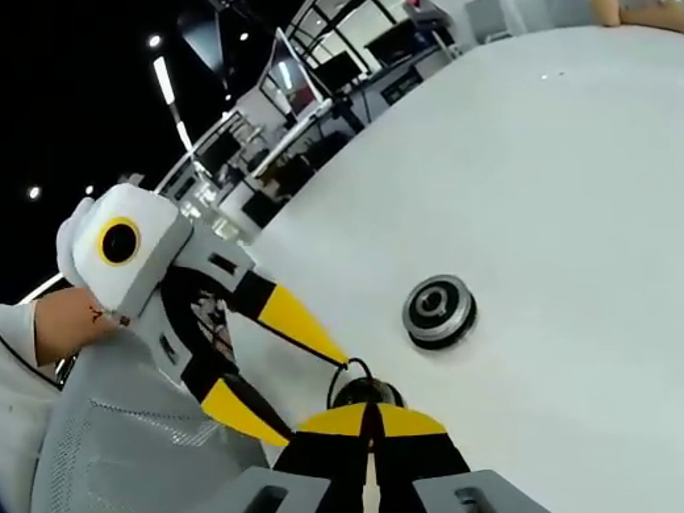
excess range of pixel (296,236) relative to pixel (600,305) (millimetres): 330
nearer item, pixel (147,322) vs pixel (438,183): pixel (147,322)
sensor-to-pixel (328,304) distance (millimetres): 247
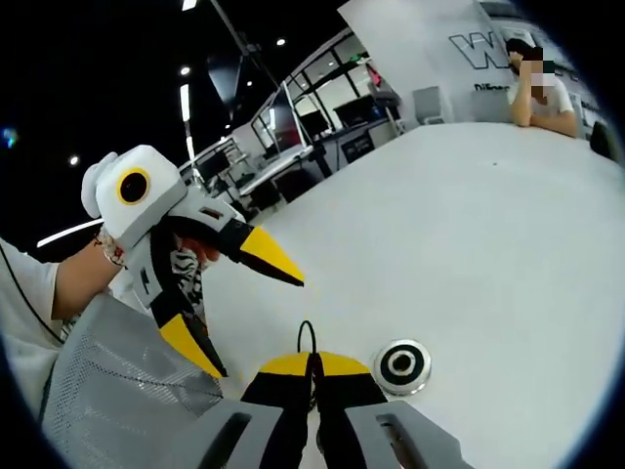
excess range of pixel (227,187) relative to pixel (422,330) (millimetres): 3239
nearer item, pixel (436,388) vs pixel (408,169): pixel (436,388)
sensor-to-pixel (400,98) distance (millimetres): 1698
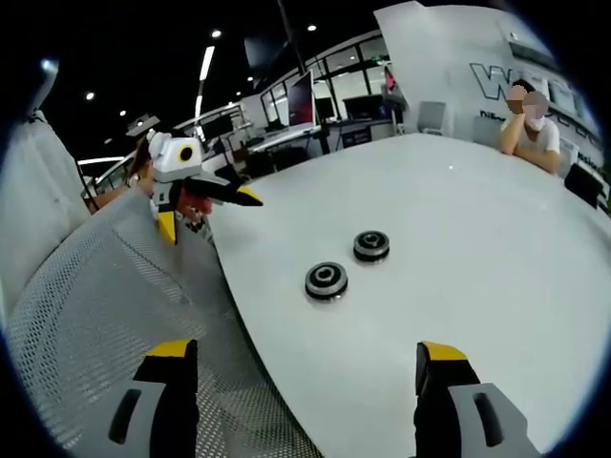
excess range of pixel (288,181) relative to pixel (445,224) (millimetres): 290
nearer item, pixel (465,238) vs pixel (446,318): pixel (446,318)
sensor-to-pixel (231,256) distance (millimetres): 297
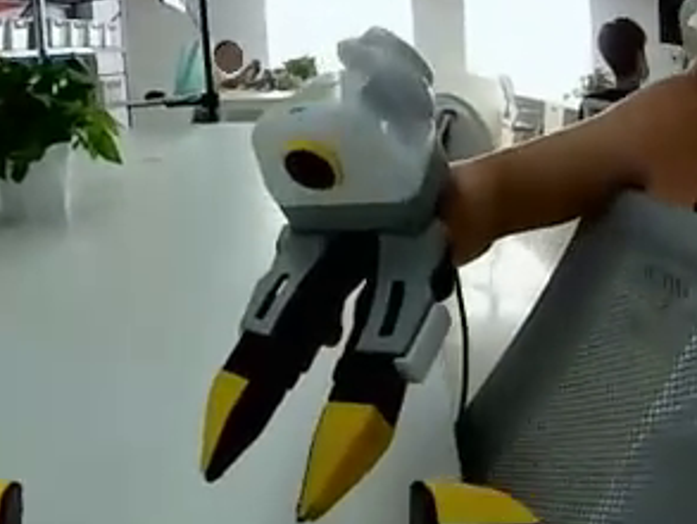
excess range of pixel (82,151) relative to pixel (53,439) (millimetres): 1075
nearer item, pixel (353,198) vs pixel (146,172): pixel (353,198)
sensor-to-pixel (415,298) distance (millimetres): 205
